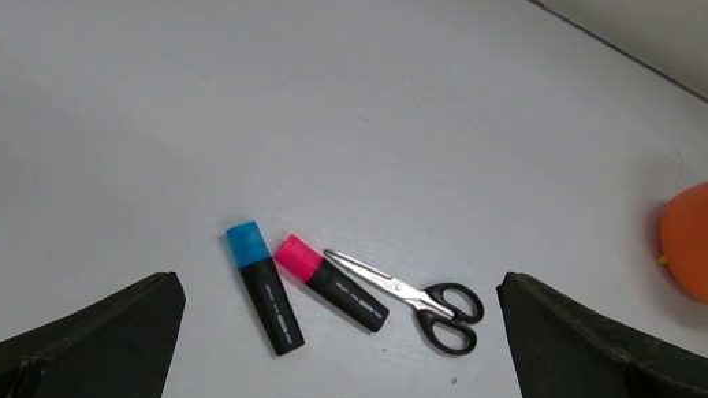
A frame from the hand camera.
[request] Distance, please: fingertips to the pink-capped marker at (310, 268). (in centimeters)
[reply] The gap is 27.6 cm.
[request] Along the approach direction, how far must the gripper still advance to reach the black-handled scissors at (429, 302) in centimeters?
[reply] 16.2 cm or so.
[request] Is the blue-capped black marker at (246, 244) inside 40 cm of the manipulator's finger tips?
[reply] Yes
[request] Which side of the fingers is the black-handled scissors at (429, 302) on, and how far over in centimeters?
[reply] Close to 6.6 cm to the right.
